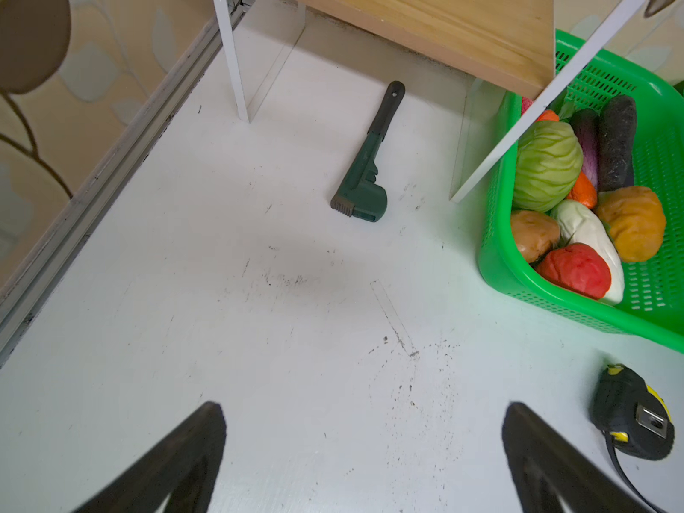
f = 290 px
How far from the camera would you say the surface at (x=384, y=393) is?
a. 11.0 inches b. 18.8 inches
a
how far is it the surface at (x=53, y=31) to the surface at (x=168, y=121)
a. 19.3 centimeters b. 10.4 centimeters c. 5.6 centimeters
b
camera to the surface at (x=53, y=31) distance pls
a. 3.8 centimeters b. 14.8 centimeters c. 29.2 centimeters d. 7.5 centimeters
c
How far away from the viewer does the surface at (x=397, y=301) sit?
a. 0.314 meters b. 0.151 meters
a
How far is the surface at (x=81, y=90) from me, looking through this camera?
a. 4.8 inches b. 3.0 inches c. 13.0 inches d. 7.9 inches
c
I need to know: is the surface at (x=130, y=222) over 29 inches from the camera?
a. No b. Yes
a
